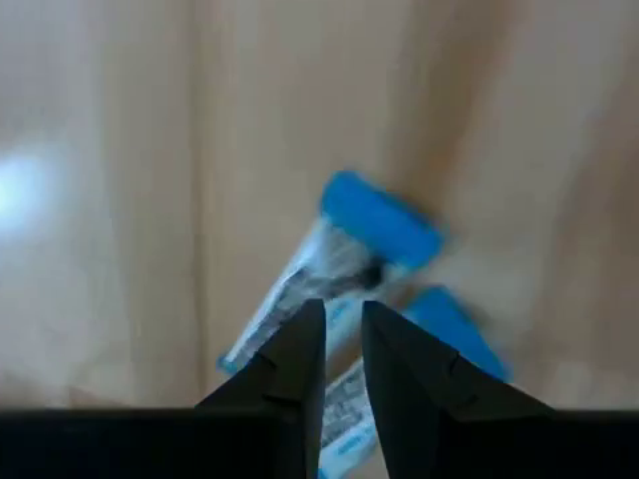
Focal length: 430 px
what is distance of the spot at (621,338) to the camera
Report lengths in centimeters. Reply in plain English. Relative to the camera, the spot at (621,338) sits at a depth of 12.7 cm.
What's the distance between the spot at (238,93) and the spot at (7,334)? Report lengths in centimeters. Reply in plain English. The spot at (238,93) and the spot at (7,334) sit about 16.1 cm from each other.
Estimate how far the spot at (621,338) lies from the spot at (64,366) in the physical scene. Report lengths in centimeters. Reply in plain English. The vector from the spot at (64,366) to the spot at (621,338) has a length of 21.5 cm.
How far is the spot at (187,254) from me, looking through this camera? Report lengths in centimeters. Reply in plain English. By my estimate, the spot at (187,254) is 14.5 cm from the camera.
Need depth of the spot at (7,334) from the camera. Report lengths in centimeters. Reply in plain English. The depth of the spot at (7,334) is 18.7 cm.
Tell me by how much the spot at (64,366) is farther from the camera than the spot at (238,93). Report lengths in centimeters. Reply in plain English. From the viewpoint, the spot at (64,366) is farther than the spot at (238,93) by approximately 7.4 cm.
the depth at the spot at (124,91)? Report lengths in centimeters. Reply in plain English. In camera coordinates, the spot at (124,91) has a depth of 12.2 cm.
